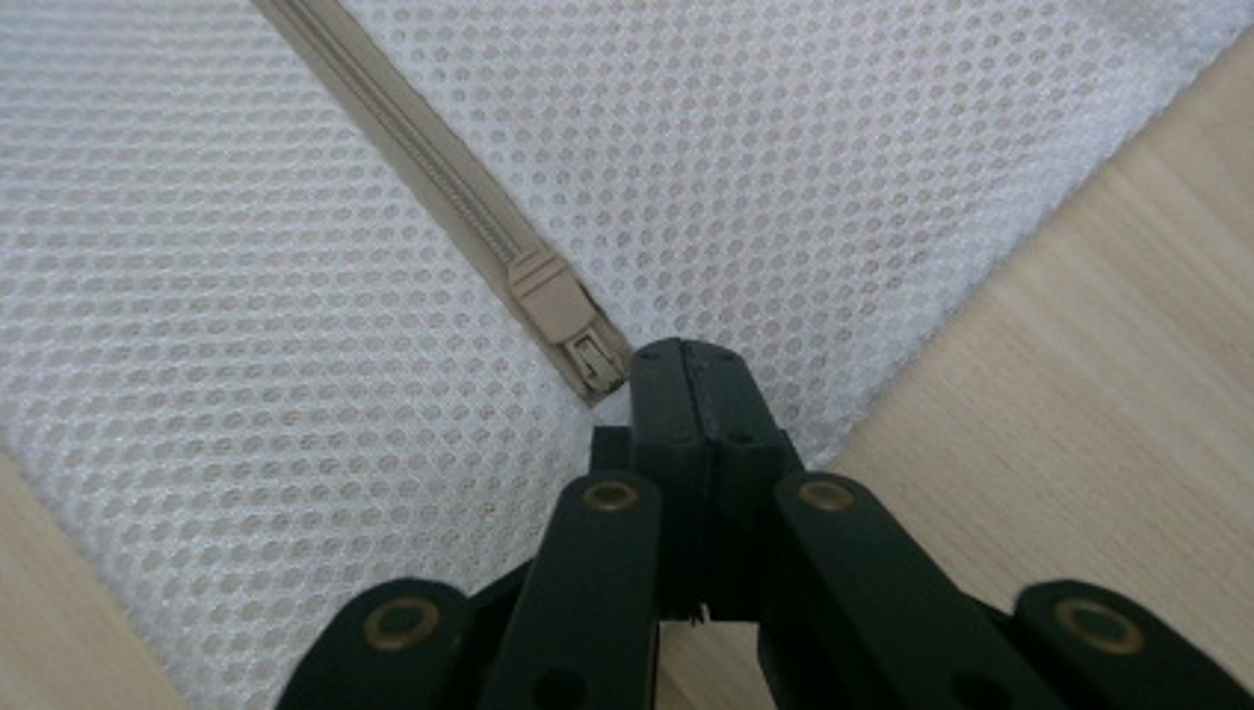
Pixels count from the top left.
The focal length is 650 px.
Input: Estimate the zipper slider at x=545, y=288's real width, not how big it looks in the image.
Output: 0.011 metres.
